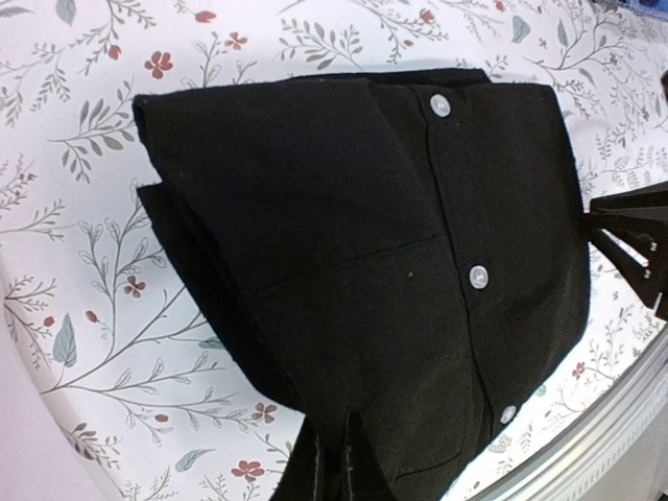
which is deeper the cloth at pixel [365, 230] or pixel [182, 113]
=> the cloth at pixel [365, 230]
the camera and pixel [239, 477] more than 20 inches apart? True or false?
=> false
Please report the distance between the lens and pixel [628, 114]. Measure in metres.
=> roughly 0.261 metres
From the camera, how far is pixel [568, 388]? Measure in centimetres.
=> roughly 25.4 centimetres
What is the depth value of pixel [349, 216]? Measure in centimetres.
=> roughly 14.8 centimetres
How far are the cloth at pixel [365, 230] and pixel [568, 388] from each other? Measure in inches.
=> roughly 10.3 inches
